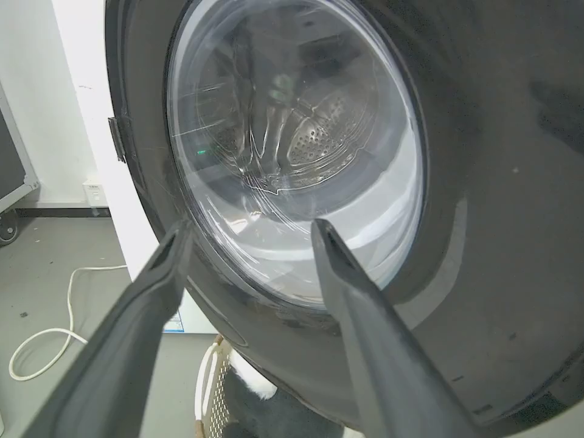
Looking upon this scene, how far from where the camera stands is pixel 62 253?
2.966 ft

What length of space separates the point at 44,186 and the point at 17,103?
309 mm

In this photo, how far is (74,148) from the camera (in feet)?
3.115

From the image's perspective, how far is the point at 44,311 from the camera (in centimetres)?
70.1

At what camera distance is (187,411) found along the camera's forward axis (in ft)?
1.722

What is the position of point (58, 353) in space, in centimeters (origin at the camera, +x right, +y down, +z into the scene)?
(-51.6, 30.1, 60.1)

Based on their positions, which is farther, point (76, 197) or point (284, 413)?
point (76, 197)

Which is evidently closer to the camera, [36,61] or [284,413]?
[284,413]

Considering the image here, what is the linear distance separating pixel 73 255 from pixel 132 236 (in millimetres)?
600

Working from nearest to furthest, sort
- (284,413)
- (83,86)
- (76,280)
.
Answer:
(83,86)
(284,413)
(76,280)

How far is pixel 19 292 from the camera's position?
2.471 ft

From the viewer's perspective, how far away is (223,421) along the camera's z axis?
0.483 m

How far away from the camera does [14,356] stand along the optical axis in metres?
0.587

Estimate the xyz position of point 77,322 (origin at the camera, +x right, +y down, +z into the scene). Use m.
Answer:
(-0.524, 0.256, 0.673)

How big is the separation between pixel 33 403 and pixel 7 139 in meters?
0.850

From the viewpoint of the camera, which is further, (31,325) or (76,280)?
(76,280)

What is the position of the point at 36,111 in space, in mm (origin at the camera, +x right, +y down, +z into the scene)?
(-848, -359, 873)

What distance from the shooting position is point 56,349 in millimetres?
611

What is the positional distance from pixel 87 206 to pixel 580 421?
146.3 cm

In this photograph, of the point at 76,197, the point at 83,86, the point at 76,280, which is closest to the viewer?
the point at 83,86

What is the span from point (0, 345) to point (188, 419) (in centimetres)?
50.9

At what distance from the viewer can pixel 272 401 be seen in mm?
445

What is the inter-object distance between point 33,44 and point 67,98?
17.2 centimetres
